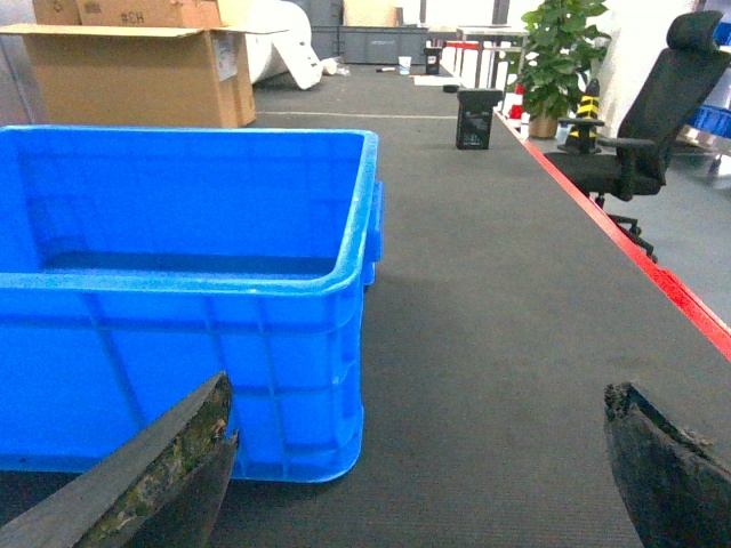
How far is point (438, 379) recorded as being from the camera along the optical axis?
41.4 cm

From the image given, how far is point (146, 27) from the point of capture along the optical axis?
1.026 meters

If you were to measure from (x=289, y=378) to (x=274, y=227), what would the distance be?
12.50 inches

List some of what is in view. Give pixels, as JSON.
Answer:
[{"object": "potted plant", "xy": [559, 58]}, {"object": "office chair", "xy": [657, 109]}]

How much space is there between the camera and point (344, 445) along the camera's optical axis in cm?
31.1

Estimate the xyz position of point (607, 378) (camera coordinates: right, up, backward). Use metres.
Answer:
(0.213, -0.086, -0.418)

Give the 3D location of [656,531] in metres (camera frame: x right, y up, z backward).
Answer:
(0.052, -0.045, -0.084)

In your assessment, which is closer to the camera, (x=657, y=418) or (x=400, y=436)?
(x=657, y=418)

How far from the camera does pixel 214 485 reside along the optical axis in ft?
0.294

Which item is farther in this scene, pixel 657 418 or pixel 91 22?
pixel 91 22

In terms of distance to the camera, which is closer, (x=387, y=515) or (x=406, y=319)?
(x=387, y=515)

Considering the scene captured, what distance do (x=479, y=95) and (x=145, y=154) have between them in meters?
0.750

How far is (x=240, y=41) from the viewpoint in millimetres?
1173

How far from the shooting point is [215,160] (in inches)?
20.12

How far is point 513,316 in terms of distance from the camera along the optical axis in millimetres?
505

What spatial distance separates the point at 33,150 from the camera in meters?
0.513

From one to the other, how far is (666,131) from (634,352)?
6.497ft

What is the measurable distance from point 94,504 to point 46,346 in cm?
24.2
